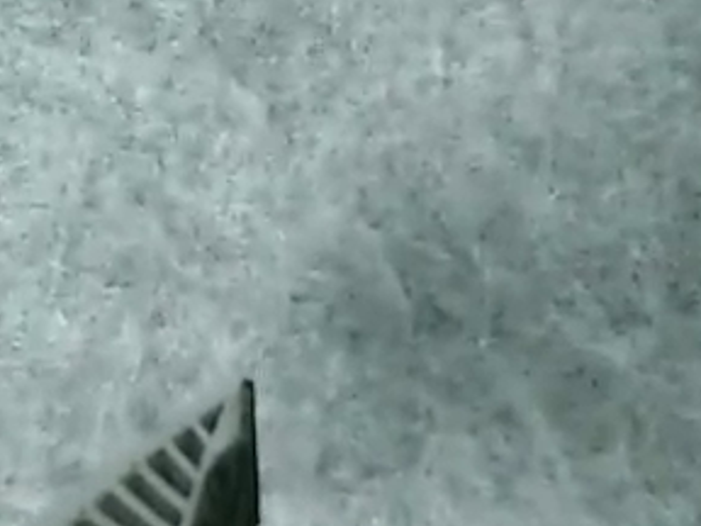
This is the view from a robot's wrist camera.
Prompt: Let me know the depth of the point at <539, 86>.
[a] 23 cm
[b] 16 cm
Response: [b]

Prompt: how far is it the point at <629, 444> to the point at <646, 149>
[a] 4 cm
[b] 8 cm
Response: [a]

Prompt: How far into the scene is the point at <10, 59>, counting from the camera?
[a] 8 cm
[b] 16 cm
Response: [b]

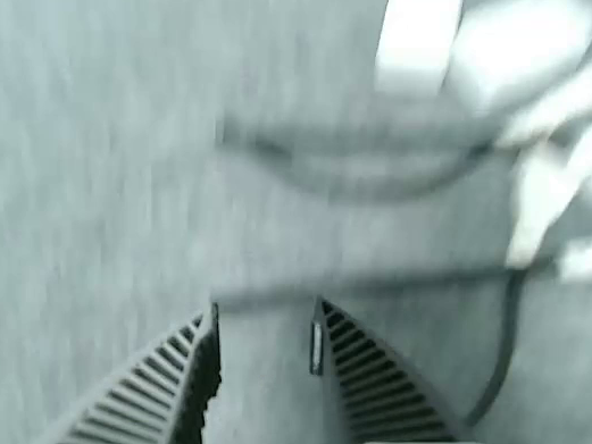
Prompt: Let me know the depth of the point at <235, 299>.
[a] 20 cm
[b] 73 cm
[c] 31 cm
[d] 47 cm
Response: [a]

Prompt: how far is it the point at <276, 105> to the point at <469, 217>
[a] 10 cm
[b] 16 cm
Response: [a]

Prompt: How far into the scene is the point at <127, 408>, counting from the camera?
[a] 18 cm
[b] 9 cm
[c] 38 cm
Response: [b]

